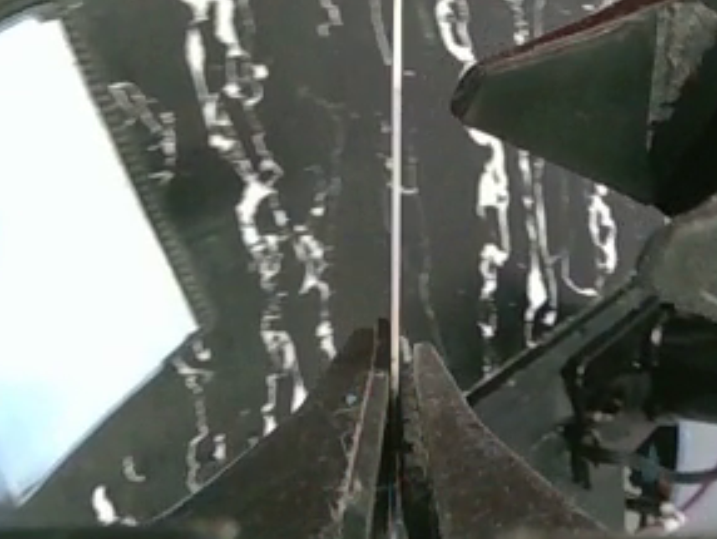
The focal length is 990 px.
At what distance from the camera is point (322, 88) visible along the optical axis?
1.089ft

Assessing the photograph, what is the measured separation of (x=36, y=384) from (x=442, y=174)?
198 millimetres

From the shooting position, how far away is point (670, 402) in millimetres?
529

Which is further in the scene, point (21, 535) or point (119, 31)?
point (119, 31)

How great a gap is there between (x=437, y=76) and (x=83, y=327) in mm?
191

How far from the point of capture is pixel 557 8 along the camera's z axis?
1.516 feet

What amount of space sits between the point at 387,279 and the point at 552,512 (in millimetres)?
284

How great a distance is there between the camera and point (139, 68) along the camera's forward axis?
10.73 inches

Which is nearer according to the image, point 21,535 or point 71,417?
point 21,535

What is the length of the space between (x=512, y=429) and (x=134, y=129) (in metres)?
0.243

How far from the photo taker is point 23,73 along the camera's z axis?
23.3cm

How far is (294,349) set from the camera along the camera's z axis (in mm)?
327

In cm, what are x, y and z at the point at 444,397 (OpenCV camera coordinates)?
(1.0, 1.5, 11.7)

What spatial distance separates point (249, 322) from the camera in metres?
0.311

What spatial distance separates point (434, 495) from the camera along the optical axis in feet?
0.287

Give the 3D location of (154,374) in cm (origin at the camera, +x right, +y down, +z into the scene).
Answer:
(-5.7, 3.0, 28.2)

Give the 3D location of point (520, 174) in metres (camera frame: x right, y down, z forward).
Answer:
(0.073, -0.043, 0.439)

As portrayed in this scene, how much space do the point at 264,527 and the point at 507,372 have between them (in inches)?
14.59

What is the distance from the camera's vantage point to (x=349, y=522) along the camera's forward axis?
82 millimetres
